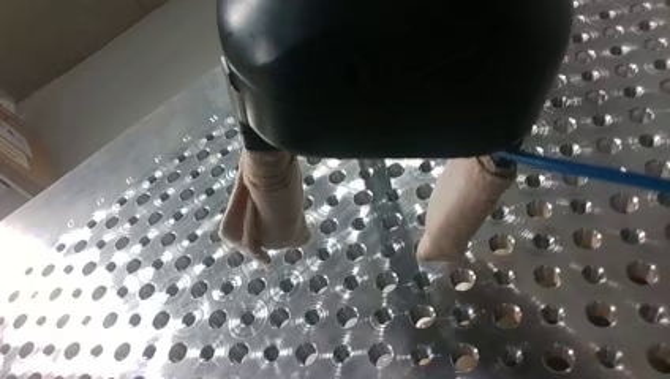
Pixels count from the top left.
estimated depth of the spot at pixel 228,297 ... 20.4 cm
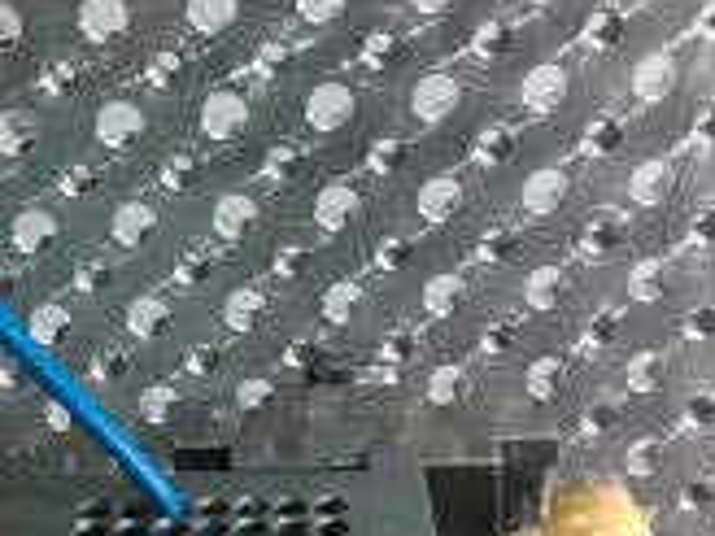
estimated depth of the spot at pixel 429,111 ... 28.6 cm
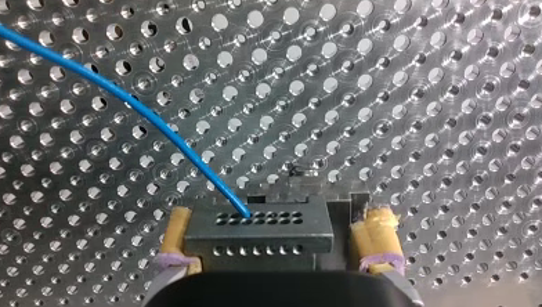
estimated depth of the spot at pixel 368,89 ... 28.1 cm
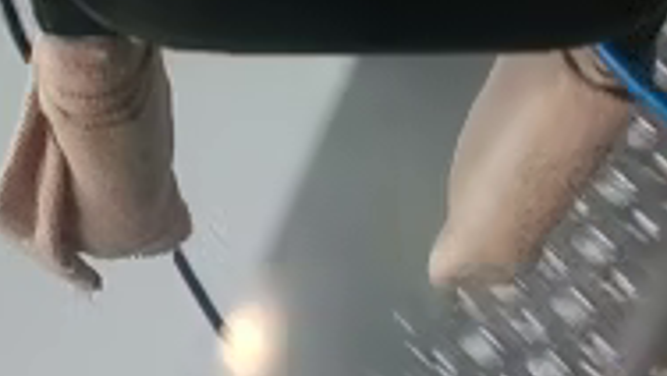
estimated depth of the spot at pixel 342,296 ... 32.9 cm
